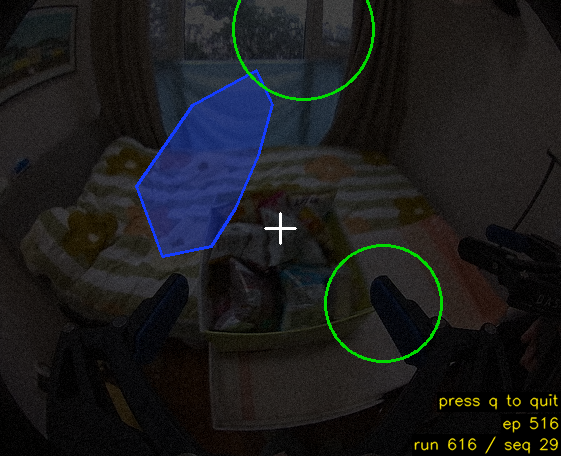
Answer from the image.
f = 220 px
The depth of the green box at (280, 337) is 25.3 cm.
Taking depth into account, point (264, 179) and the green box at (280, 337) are 91.0 cm apart.
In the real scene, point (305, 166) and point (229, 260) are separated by 95.8 cm, point to point.
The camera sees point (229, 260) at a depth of 32.7 cm.
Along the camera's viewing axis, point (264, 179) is 109.0 cm out.
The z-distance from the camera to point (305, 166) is 119.0 cm.
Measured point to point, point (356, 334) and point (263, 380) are 19.1 cm apart.
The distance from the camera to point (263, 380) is 28.6 cm.
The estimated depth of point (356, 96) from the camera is 122.7 cm.
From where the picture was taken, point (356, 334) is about 34.9 cm away.
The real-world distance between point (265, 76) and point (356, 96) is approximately 63.9 cm.
